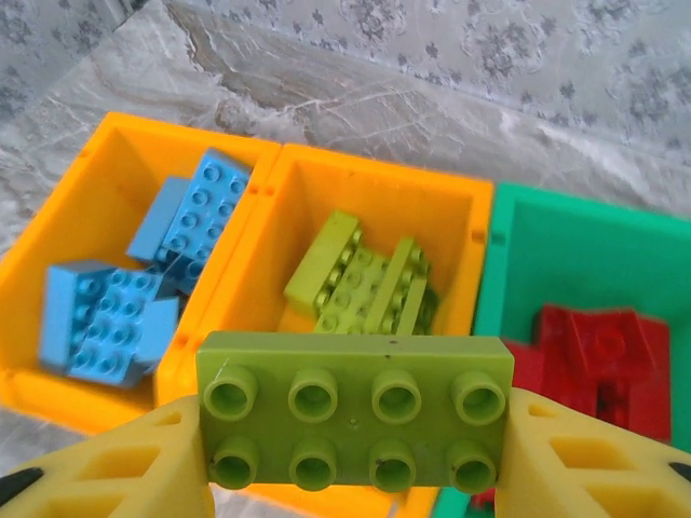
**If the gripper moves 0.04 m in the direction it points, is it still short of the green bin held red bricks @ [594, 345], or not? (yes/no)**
Yes

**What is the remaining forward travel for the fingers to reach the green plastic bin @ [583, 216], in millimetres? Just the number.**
127

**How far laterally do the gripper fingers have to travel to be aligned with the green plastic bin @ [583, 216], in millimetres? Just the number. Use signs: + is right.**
116

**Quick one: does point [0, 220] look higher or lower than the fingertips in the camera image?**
Higher

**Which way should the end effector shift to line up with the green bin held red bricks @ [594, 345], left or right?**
right

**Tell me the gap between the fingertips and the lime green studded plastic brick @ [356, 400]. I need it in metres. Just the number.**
0.014

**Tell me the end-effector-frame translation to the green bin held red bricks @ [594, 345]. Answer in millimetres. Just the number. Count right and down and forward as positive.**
(123, 57, 101)

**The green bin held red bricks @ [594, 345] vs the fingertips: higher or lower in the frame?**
Higher

